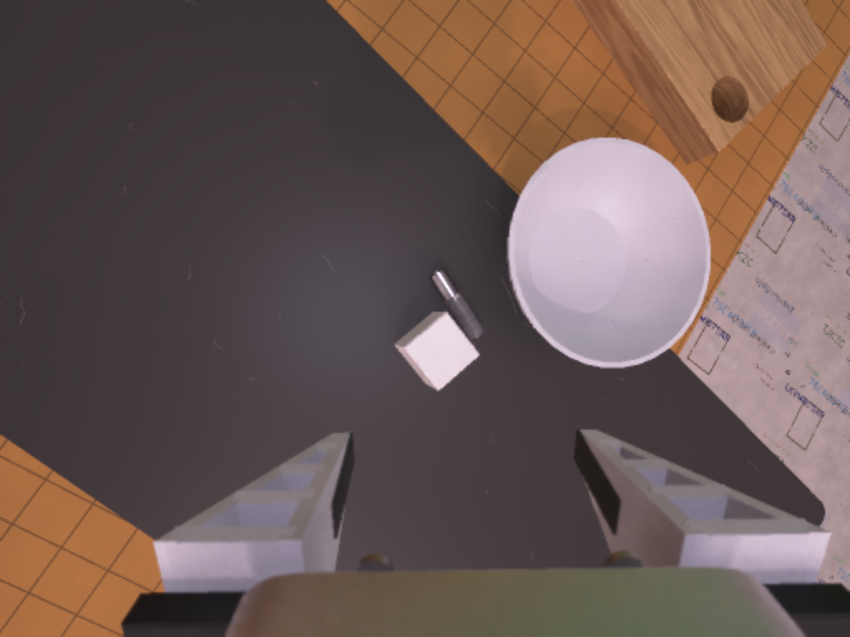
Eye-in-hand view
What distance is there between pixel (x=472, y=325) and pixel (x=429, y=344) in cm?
approx. 4 centimeters
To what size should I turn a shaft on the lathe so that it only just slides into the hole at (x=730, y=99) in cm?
approx. 3 centimeters
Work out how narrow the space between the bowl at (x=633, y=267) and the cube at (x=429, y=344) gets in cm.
approx. 3 centimeters
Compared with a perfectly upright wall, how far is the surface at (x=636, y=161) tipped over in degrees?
approx. 21°
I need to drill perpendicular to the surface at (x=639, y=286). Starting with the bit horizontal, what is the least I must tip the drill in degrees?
approx. 48°
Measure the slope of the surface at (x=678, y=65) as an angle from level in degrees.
approx. 0°
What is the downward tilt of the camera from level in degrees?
approx. 76°
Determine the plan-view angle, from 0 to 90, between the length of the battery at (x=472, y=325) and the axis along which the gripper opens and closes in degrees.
approx. 57°
